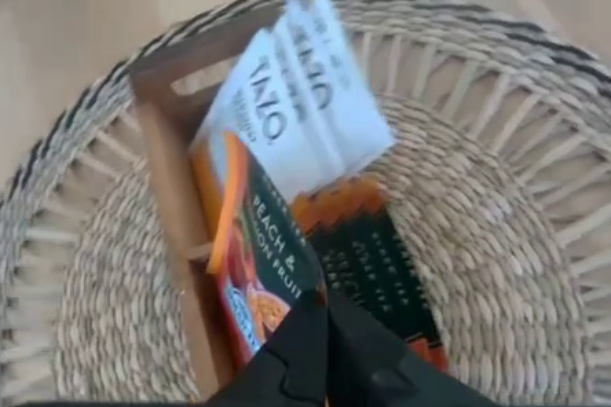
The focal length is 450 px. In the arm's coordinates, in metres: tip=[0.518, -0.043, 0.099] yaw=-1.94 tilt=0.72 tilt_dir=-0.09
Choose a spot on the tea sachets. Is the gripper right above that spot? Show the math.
Tea sachets: pixel (270, 253)
Spot straight below the gripper: (361, 358)
Error right in the image: about -0.018 m
Error up in the image: about 0.023 m
Image right, in the arm's axes = (cos(yaw), sin(yaw)) = (cos(-1.94), sin(-1.94)) = (-0.361, -0.933)
Image up, in the arm's axes = (-sin(yaw), cos(yaw)) = (0.933, -0.361)
Move = error right * image right + error up * image up = -0.018 * (-0.361, -0.933) + 0.023 * (0.933, -0.361) = (0.028, 0.008) m
Target = tip + move = (0.518, -0.043) + (0.028, 0.008) = (0.546, -0.035) m
Distance to move = sqrt(0.028^2 + 0.008^2) = 0.029 m
Lined up (within 0.02 m)? 0.029 >= 0.02, so no
